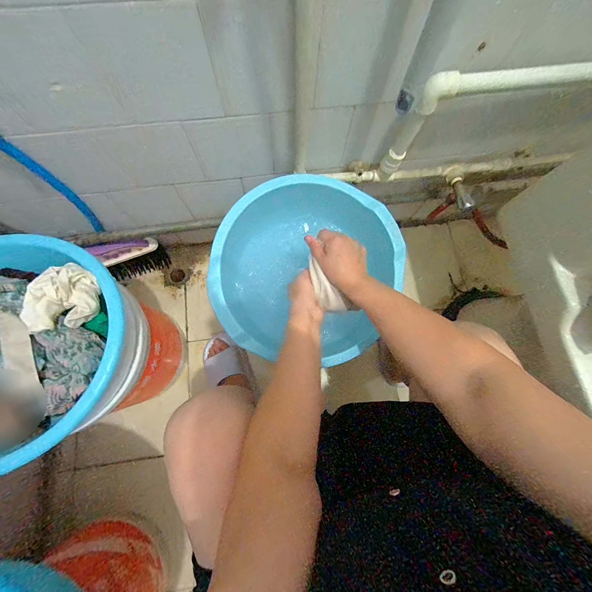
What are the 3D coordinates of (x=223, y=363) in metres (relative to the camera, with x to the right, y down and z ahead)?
(-0.194, 0.181, 0.711)

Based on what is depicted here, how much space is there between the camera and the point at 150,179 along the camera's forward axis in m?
0.574

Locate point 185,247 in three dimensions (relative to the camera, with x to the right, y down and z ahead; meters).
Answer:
(-0.357, -0.157, 0.854)

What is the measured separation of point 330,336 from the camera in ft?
1.736

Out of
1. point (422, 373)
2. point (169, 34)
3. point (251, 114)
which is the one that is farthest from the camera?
point (251, 114)

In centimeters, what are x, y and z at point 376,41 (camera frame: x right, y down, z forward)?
(11.4, -35.8, 37.0)

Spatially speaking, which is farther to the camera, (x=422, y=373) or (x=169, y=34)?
(x=169, y=34)

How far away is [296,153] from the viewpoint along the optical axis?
0.525 m

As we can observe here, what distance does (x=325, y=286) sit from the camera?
43.9 cm

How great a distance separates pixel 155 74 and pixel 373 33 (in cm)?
32.4

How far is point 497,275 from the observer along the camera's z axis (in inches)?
30.93

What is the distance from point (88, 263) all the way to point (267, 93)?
0.391 m

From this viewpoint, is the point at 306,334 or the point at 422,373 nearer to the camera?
the point at 422,373

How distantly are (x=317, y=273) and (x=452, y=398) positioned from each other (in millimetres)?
252

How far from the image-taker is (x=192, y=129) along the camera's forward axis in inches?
18.92

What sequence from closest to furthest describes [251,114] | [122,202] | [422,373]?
[422,373], [251,114], [122,202]

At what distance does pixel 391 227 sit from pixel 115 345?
19.83 inches

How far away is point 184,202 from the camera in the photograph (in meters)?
0.655

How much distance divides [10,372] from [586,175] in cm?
94.1

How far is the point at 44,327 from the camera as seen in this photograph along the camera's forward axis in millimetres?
367

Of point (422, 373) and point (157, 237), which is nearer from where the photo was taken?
point (422, 373)

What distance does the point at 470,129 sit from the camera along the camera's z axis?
70.2cm

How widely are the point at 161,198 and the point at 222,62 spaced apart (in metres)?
0.348
